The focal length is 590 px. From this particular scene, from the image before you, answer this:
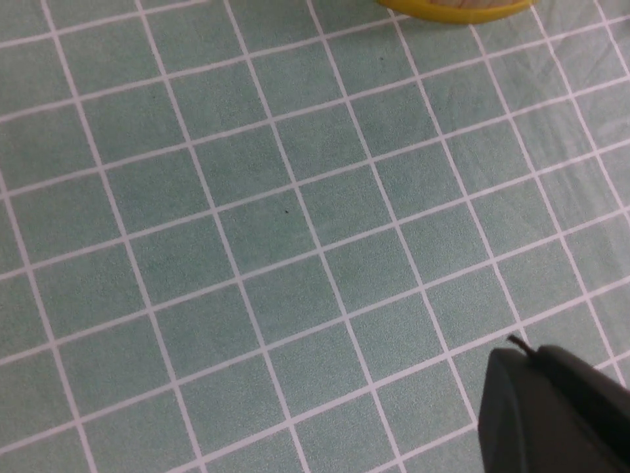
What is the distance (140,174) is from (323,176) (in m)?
0.102

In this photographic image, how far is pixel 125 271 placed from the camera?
30.6 cm

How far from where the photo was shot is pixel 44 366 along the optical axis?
0.940 ft

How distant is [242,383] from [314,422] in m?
0.043

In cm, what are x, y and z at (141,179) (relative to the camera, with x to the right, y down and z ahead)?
(-9.4, -3.1, 31.8)

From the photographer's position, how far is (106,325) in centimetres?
29.7

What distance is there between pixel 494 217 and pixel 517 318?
0.203ft

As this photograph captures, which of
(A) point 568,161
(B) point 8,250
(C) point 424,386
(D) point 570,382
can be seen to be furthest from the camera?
(A) point 568,161

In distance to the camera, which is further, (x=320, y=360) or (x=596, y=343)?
(x=596, y=343)

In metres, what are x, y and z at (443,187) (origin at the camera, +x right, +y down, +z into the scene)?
(0.077, -0.029, 0.359)

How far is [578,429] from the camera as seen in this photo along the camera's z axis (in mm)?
90

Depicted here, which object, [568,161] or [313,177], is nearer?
[313,177]

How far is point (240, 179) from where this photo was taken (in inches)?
13.03

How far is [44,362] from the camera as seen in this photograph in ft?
0.942

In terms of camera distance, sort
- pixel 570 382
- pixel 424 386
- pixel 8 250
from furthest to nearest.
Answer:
pixel 424 386
pixel 8 250
pixel 570 382

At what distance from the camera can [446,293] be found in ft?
1.128

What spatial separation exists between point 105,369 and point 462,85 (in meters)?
0.269

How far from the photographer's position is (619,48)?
1.367 feet

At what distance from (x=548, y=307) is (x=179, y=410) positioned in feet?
0.723

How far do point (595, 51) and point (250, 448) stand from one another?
0.341 metres

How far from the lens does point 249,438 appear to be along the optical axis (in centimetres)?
30.1

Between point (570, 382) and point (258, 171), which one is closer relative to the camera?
point (570, 382)

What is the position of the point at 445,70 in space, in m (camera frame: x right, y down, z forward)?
(0.082, -0.105, 0.379)
